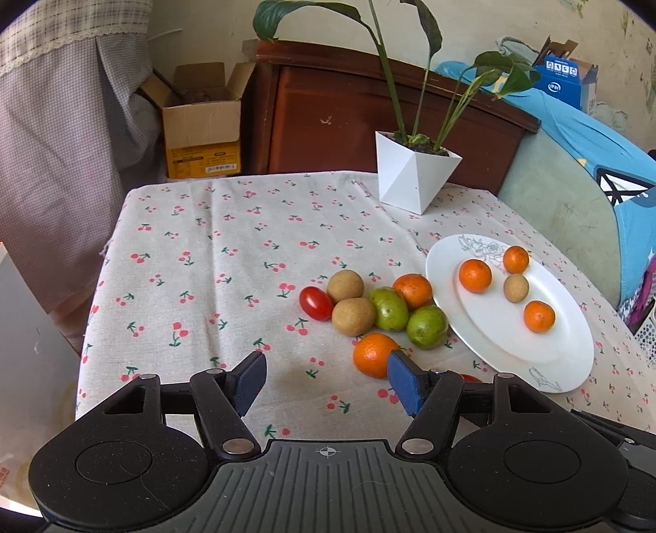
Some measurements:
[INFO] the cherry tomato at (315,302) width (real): 19 mm.
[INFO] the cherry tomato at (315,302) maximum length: 27 mm.
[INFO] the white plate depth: 208 mm.
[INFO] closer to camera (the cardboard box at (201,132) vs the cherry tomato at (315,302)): The cherry tomato.
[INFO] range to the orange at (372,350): 176 mm.
